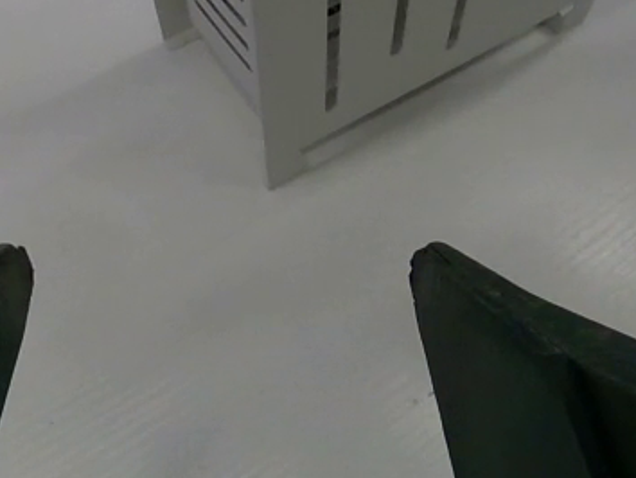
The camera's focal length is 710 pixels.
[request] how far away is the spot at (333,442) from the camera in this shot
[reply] 26.2 cm
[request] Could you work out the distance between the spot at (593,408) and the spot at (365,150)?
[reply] 24.9 cm
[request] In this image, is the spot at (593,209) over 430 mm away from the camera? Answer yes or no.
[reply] no
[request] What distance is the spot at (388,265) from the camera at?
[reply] 29.5 cm
